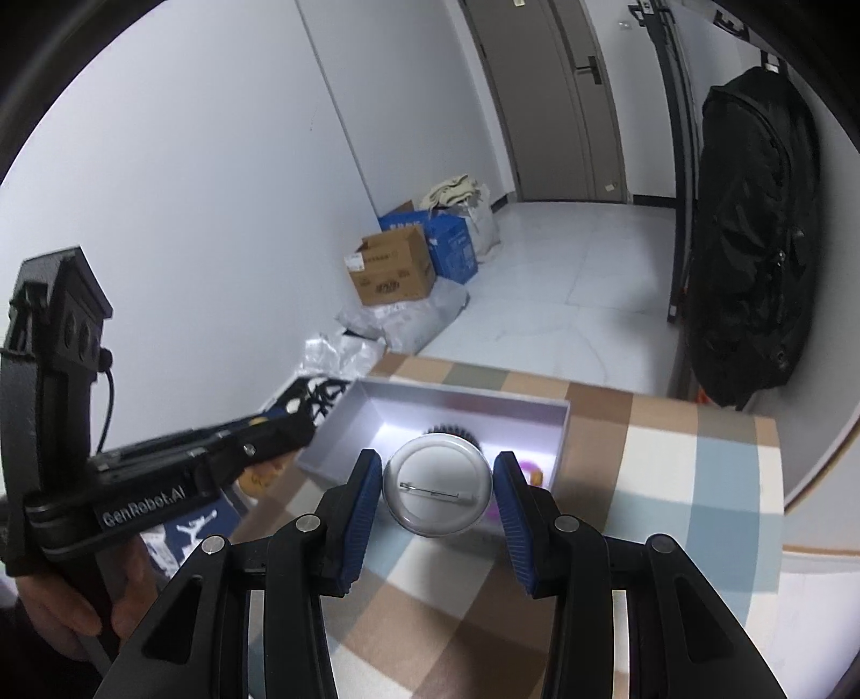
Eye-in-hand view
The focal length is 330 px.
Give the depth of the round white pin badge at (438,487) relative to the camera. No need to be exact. 11 centimeters
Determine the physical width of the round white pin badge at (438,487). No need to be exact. 4 centimeters
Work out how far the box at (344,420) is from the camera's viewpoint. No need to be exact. 27 centimeters
